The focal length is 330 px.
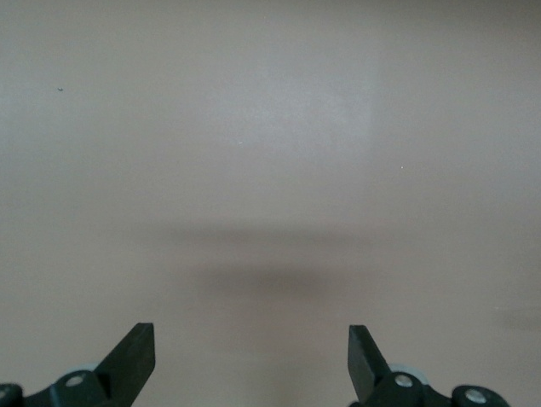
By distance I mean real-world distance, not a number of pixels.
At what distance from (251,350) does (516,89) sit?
2.079 ft

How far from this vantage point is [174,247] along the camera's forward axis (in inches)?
22.76

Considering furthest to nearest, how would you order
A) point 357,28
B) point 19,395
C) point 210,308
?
point 210,308 → point 357,28 → point 19,395

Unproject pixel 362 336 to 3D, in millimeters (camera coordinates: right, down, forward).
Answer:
(38, 54, 134)

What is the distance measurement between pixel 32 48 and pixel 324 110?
48.5 centimetres

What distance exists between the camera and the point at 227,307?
0.590 meters

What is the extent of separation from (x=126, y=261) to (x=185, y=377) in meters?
0.243

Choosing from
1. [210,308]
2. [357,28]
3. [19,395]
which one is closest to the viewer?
[19,395]

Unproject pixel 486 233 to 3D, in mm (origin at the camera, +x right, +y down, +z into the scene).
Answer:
(374, 52, 564)

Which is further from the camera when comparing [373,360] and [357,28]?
[357,28]

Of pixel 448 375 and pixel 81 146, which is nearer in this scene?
pixel 81 146

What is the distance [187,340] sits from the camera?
0.600m

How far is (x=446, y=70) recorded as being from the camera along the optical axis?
53.1 centimetres

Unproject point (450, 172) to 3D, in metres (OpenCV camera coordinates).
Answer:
(0.303, -0.052, 0.552)

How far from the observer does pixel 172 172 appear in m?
0.561

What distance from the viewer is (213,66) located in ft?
1.763

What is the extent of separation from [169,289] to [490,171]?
23.21 inches

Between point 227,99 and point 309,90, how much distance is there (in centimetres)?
13.5

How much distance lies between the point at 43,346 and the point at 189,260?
32.2 cm

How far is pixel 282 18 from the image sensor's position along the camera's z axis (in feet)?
1.724

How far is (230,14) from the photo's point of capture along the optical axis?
526mm

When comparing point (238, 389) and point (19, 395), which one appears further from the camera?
point (238, 389)

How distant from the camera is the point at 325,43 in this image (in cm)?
52.9
